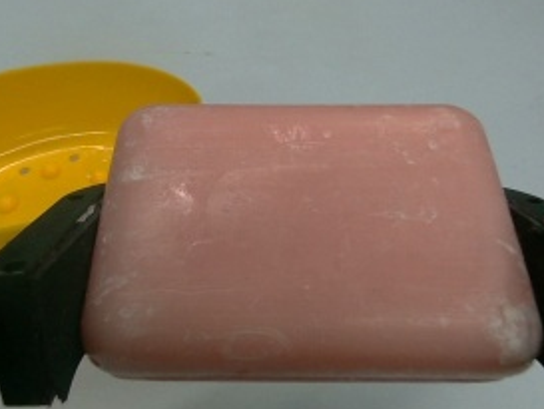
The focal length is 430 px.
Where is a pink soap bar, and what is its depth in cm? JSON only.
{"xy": [307, 250], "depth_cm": 7.0}
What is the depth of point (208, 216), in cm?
7.3
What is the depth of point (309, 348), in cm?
6.4
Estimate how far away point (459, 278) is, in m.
0.068
